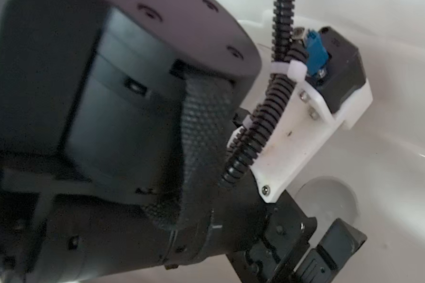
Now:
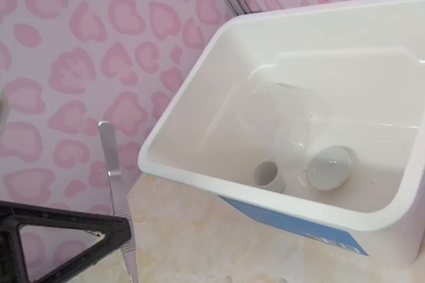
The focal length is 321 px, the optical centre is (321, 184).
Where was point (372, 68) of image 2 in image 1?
out of view
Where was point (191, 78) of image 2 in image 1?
hidden
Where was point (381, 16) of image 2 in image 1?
out of view
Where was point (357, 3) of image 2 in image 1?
out of view
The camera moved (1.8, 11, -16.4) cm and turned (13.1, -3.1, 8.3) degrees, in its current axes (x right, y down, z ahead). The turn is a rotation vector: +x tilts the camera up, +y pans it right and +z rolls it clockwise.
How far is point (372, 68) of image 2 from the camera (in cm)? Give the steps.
In image 1: out of view, so can't triangulate
Depth: about 39.9 cm
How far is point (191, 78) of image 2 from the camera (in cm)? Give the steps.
In image 1: hidden, so can't triangulate
Depth: about 41.1 cm
